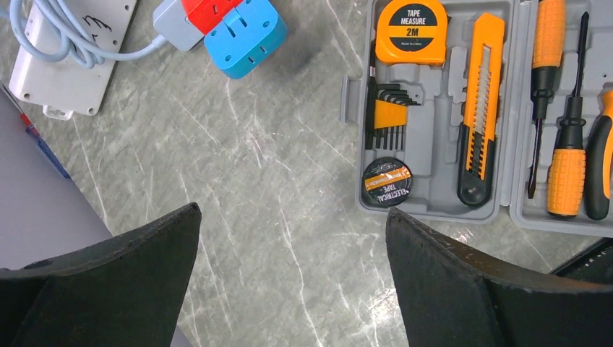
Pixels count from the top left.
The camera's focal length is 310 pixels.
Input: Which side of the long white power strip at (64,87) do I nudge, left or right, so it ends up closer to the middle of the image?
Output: Left
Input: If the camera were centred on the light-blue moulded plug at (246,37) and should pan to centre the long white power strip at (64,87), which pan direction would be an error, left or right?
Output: Right
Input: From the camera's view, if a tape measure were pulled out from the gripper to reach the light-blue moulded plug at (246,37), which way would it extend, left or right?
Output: Left
